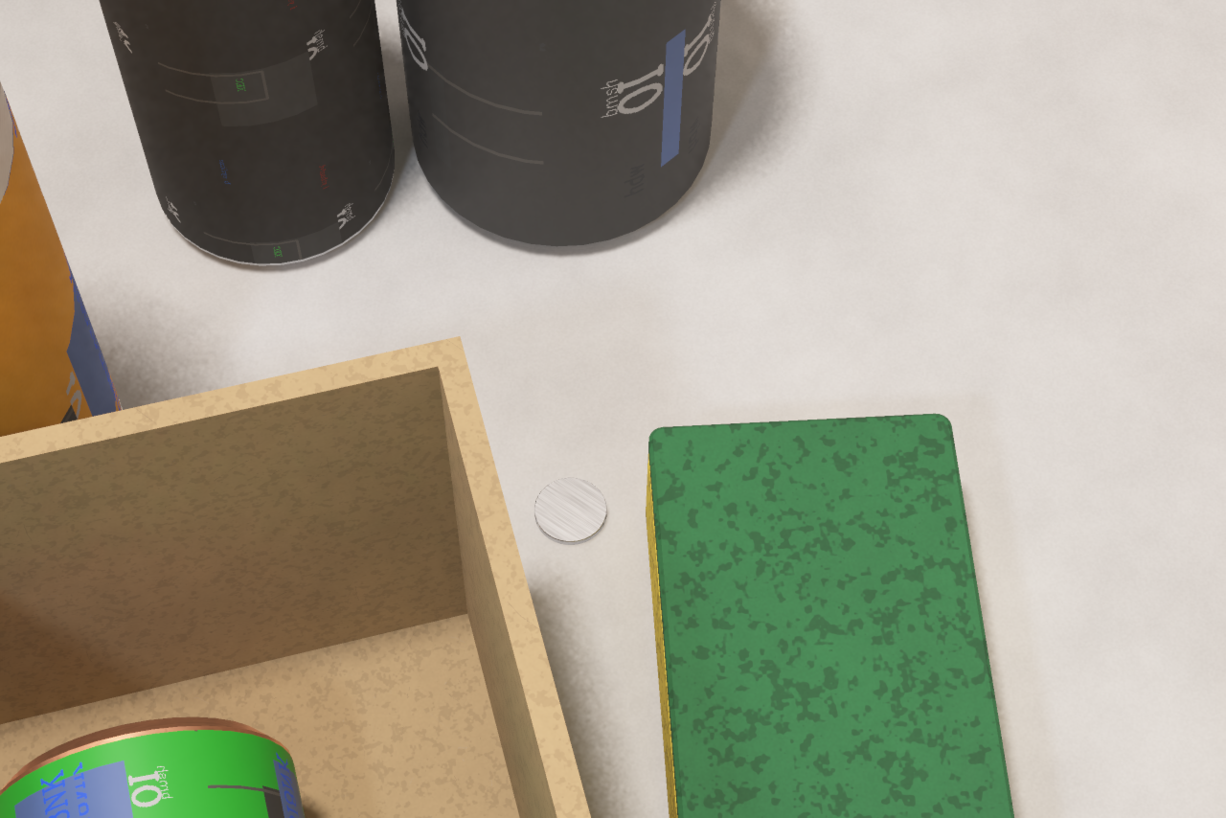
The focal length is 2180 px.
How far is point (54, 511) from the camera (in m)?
0.443
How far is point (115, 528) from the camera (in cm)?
45.5
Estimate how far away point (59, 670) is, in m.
0.503
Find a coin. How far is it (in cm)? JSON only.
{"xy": [570, 511], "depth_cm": 55.0}
